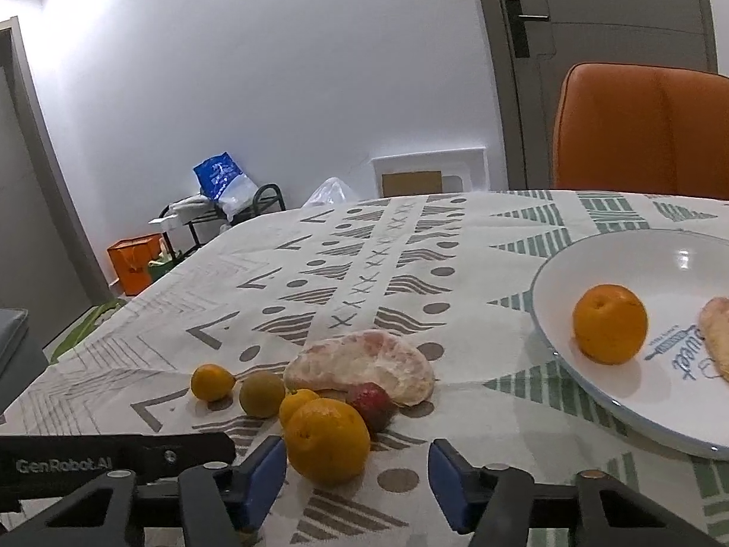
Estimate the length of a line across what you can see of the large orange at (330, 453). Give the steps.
Physical span ≈ 4.1 cm
Edge pixels: (313, 399), (341, 484)
Apparent span = √((341 - 313)² + (484 - 399)²) = 89 px
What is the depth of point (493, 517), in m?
0.073
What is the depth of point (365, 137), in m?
1.656
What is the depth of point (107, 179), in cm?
221.1
